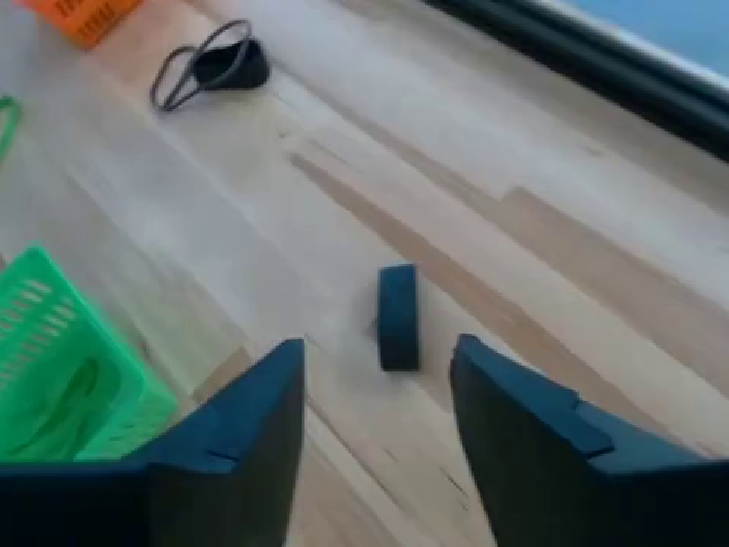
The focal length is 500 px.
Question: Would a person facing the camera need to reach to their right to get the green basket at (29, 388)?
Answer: yes

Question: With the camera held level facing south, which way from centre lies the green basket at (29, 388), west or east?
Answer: east

